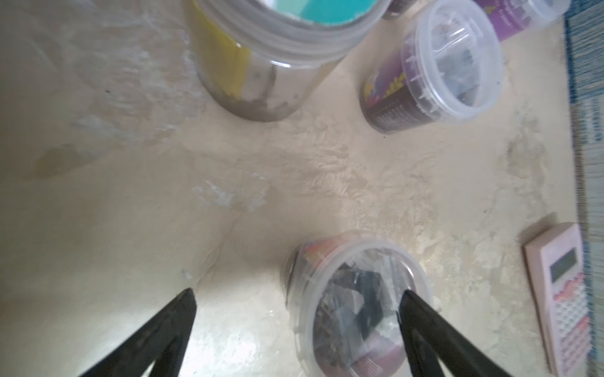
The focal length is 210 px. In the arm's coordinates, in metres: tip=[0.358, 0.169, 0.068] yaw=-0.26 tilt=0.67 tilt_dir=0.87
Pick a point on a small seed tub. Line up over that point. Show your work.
Small seed tub: pixel (356, 303)
Spot straight below the gripper: (299, 307)
Gap right in the image ≈ 0.026 m
Gap up in the image ≈ 0.000 m
Image right, in the arm's axes = (cos(yaw), sin(yaw)) = (cos(-0.26), sin(-0.26)) = (0.966, -0.257)
Image up, in the arm's axes = (-sin(yaw), cos(yaw)) = (0.257, 0.966)
Move = gap right × image right + gap up × image up = 0.026 × (0.966, -0.257) + 0.000 × (0.257, 0.966) = (0.025, -0.007) m
New position = tip + move = (0.358, 0.169) + (0.025, -0.007) = (0.383, 0.162) m
Distance to move = √(0.025² + (-0.007)²) = 0.026 m
Lined up already (within 0.02 m)? 0.026 ≥ 0.02, so no
